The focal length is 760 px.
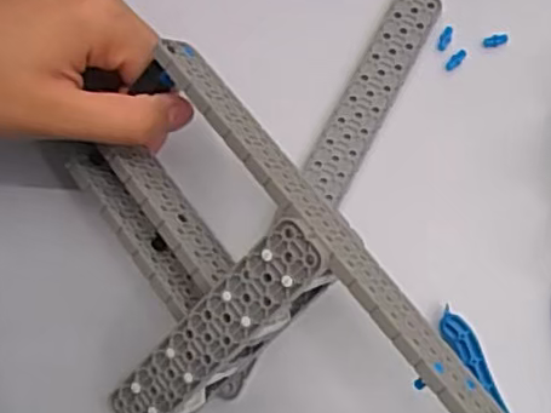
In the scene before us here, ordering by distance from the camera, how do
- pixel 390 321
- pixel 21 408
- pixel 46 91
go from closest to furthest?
pixel 390 321
pixel 46 91
pixel 21 408

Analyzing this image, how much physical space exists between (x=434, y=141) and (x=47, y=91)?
0.599 ft

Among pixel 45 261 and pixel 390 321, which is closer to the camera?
pixel 390 321

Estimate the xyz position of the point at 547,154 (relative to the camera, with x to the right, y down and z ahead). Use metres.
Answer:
(0.139, -0.026, 0.372)

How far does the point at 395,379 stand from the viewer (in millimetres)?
354

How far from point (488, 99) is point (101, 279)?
21.1 centimetres

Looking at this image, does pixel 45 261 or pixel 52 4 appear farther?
pixel 45 261

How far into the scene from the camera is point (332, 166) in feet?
1.231

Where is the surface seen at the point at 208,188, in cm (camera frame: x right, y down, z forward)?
(-3.3, -0.9, 39.1)

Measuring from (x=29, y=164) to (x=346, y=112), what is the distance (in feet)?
0.523

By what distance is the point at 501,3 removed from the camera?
15.16 inches

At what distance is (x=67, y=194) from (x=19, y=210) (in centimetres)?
2.4

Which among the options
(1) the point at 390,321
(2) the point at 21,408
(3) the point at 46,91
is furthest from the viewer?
(2) the point at 21,408

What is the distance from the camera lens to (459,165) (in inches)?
14.75

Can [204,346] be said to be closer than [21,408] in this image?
Yes

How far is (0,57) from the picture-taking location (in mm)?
303

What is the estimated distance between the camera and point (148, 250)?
1.096 ft

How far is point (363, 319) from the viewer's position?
360 mm

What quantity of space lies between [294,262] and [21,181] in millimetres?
173

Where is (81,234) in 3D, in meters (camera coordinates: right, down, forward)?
(-0.092, 0.014, 0.379)

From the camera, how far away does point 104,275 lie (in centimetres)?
37.3

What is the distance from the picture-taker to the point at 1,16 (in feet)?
1.010
